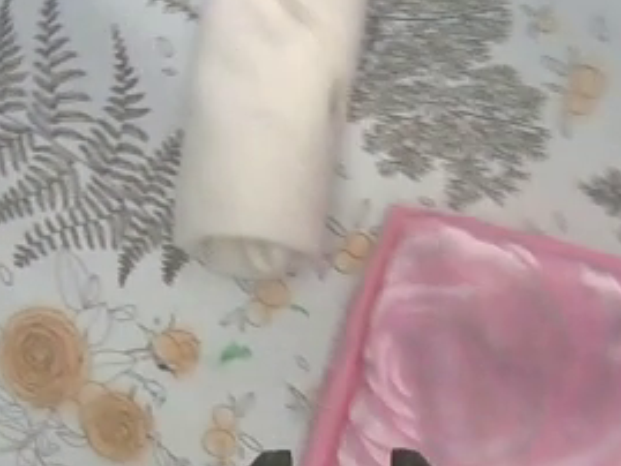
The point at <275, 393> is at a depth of 13.2 in.
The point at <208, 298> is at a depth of 13.5 in.
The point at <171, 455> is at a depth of 13.5 in.
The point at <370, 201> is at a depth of 13.0 in.
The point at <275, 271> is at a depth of 12.6 in.
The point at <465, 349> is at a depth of 11.9 in.
